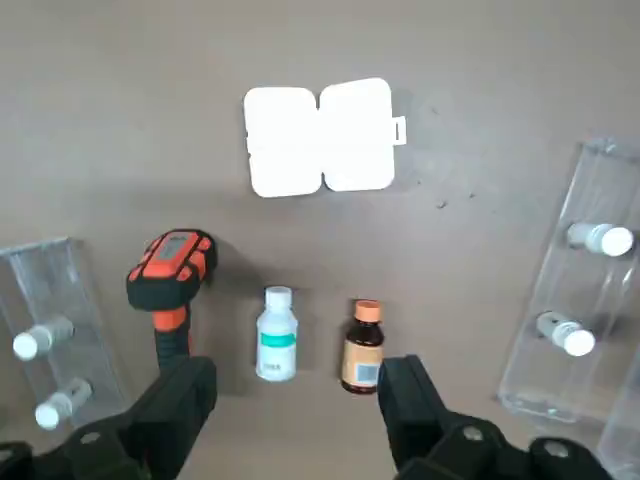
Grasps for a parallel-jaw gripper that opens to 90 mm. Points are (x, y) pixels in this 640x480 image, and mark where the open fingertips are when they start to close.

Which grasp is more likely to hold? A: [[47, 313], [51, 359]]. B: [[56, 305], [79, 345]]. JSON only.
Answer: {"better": "A", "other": "misses"}

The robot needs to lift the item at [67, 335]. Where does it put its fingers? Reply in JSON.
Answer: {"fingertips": [[34, 317], [59, 355]]}

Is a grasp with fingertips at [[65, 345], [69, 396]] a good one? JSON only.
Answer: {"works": false, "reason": "finger_hits_object"}

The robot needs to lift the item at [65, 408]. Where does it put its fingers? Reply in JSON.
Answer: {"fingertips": [[51, 385], [82, 418]]}

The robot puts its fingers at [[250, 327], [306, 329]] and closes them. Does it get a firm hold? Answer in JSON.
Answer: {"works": true}

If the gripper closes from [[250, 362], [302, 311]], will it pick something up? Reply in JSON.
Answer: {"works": true}

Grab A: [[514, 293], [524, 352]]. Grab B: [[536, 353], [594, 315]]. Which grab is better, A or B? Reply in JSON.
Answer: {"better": "B", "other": "misses"}

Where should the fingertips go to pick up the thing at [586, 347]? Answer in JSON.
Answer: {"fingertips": [[559, 302], [568, 360]]}

